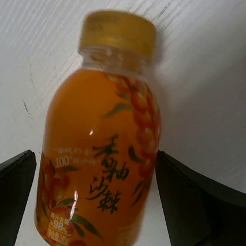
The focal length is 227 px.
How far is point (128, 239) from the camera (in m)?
0.117
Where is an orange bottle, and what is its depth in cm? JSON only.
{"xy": [99, 157], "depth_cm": 10.3}
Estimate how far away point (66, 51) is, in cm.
15.3
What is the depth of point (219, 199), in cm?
7.3
